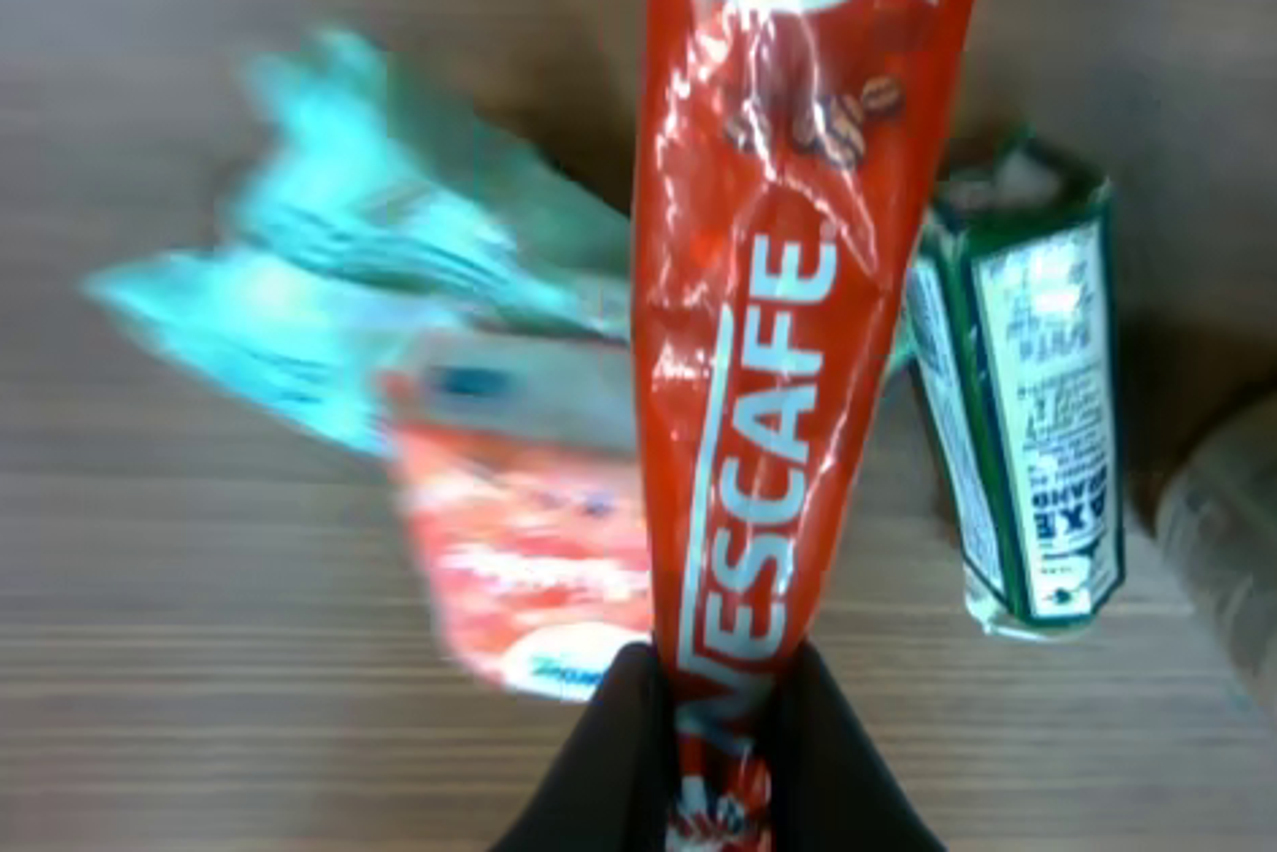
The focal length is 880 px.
In this picture, how far from the camera is the orange packet near (504,553) in millimetres?
Roughly 144 mm.

How long does the small green box measure from end to end in millimetres?
Roughly 105 mm.

Can I get the width of the small green box in millimetres?
Roughly 35 mm.

Which one is closer to the lens, the red Nescafe sachet or the teal packet near (380,231), in this image?
The red Nescafe sachet.

